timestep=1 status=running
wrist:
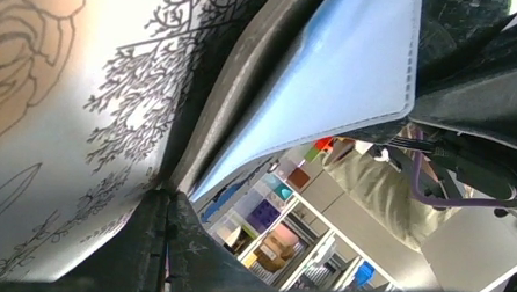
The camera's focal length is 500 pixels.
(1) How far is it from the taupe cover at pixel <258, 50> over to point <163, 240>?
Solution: 44 millimeters
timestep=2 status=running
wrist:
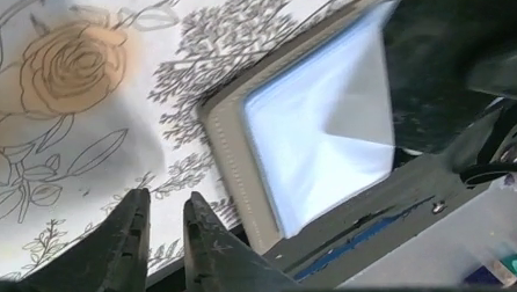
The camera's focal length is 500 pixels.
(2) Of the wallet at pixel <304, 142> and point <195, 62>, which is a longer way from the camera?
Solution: The wallet at pixel <304, 142>
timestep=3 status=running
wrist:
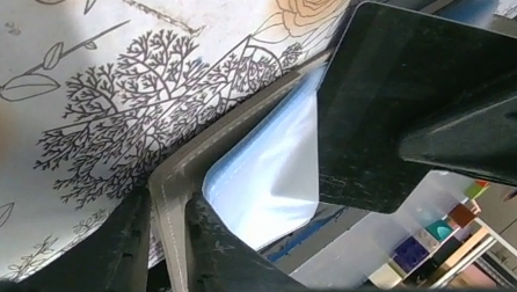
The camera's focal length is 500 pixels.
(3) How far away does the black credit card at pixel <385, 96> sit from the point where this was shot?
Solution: 176 millimeters
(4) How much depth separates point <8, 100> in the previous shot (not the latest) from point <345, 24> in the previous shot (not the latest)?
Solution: 56 millimeters
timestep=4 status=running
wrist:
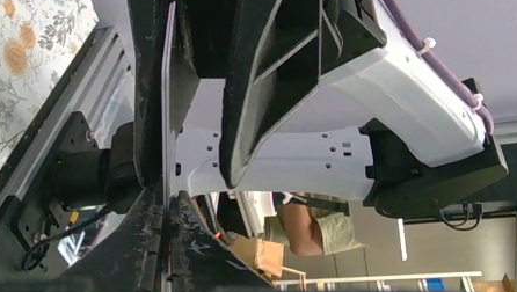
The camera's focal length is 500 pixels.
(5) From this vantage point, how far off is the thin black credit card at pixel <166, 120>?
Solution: 161 millimeters
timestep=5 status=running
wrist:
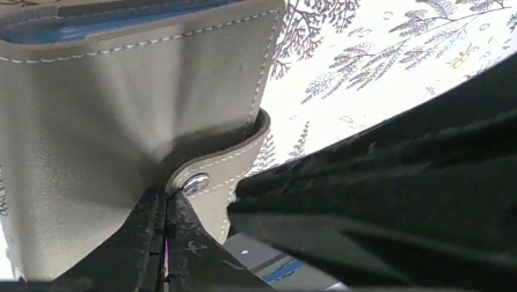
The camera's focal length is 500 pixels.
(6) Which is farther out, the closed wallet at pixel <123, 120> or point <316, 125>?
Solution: Point <316, 125>
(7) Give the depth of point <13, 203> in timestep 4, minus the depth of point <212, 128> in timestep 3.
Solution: 309 millimeters
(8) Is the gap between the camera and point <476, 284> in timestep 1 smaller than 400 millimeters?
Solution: No
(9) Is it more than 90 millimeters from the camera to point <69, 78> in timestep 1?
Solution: No
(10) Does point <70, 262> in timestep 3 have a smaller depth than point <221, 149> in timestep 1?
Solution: Yes
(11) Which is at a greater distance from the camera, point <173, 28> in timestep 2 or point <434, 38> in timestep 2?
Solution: Point <434, 38> in timestep 2
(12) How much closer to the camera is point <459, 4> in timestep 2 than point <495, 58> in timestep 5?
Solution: 98 millimeters
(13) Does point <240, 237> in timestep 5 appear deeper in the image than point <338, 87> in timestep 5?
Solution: Yes
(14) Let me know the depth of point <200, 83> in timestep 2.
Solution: 141 millimeters
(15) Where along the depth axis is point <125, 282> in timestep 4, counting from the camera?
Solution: 78 millimeters
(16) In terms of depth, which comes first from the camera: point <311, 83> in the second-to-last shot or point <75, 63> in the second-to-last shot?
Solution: Point <311, 83> in the second-to-last shot
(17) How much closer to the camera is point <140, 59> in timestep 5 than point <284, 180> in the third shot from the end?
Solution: 77 millimeters
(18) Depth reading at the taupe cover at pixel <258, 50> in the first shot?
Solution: 101 millimeters
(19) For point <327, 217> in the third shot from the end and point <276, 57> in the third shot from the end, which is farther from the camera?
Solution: Point <327, 217> in the third shot from the end
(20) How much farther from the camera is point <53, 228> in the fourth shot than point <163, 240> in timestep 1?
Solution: 407 millimeters
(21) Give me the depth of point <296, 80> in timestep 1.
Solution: 118 millimeters
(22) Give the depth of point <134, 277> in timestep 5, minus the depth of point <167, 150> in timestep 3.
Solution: -60 millimeters
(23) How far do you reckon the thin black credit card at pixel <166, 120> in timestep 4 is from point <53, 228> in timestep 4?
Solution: 410 millimeters
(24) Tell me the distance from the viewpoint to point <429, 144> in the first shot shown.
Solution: 365 millimeters
